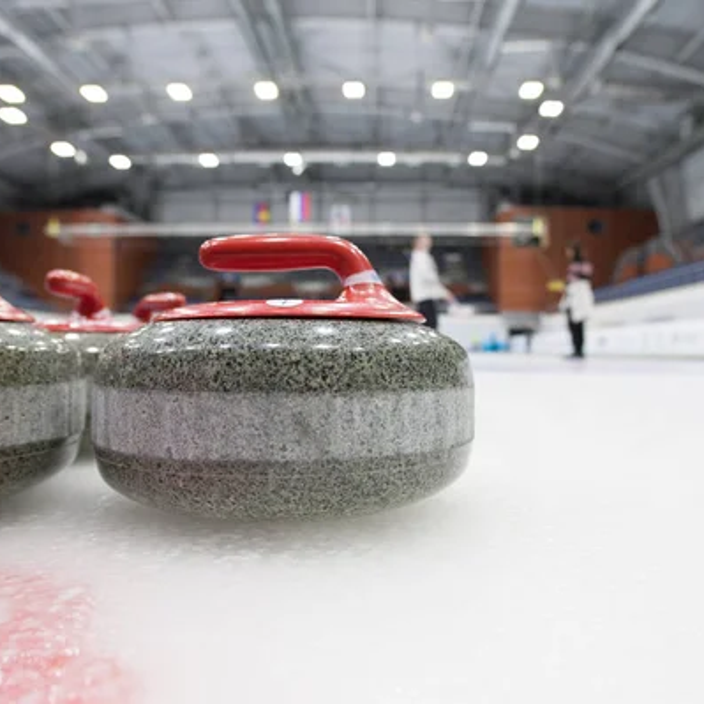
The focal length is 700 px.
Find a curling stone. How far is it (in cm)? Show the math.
Location: (283, 397)
Edges: (92, 408), (470, 383)
Size in pixels = √((470 - 92)² + (408 - 383)²) = 379 px
True size ≈ 27.0 cm
Distance from the camera = focal length · true size / size in pixels = 700 · 27.0 / 379 = 49.9 cm
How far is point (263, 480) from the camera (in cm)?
49.4
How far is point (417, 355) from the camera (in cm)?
51.4
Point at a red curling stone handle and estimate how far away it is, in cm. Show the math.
Location: (288, 256)
Edges: (200, 249), (371, 265)
Size in pixels = √((371 - 200)² + (265 - 249)²) = 172 px
True size ≈ 13.9 cm
Distance from the camera = focal length · true size / size in pixels = 700 · 13.9 / 172 = 56.6 cm
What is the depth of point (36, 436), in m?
0.541
